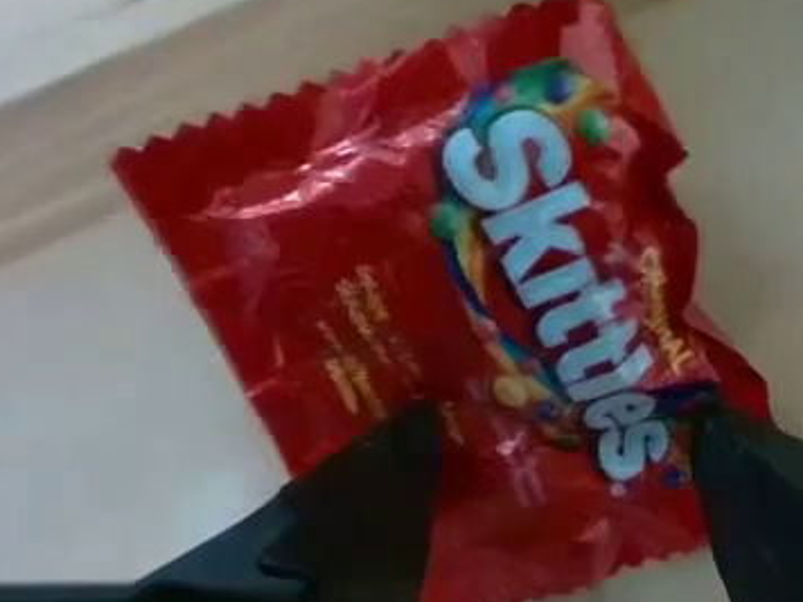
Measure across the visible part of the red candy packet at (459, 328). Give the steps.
True size ~ 8.0 cm
Edges: (364, 65), (556, 594)
Apparent size = sqrt((556 - 364)**2 + (594 - 65)**2) = 563 px
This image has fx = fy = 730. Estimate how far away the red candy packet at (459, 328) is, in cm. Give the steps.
Depth = focal length * true size / apparent size = 730 * 8.0 / 563 = 10.4 cm
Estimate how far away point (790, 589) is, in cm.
7.8
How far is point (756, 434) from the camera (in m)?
0.094
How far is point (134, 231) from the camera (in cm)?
11.4
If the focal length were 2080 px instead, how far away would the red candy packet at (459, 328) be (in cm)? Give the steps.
Depth = focal length * true size / apparent size = 2080 * 8.0 / 563 = 29.6 cm
